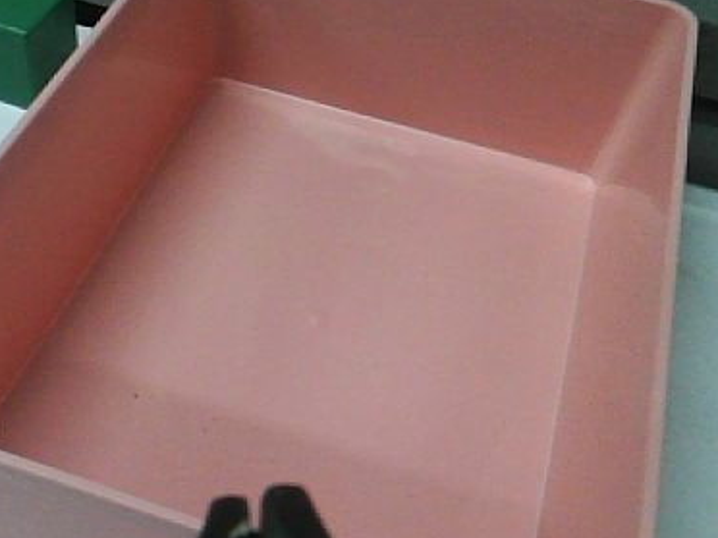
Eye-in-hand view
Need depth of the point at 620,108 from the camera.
I'd say 0.492 meters.
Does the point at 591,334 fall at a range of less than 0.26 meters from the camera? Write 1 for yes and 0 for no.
0
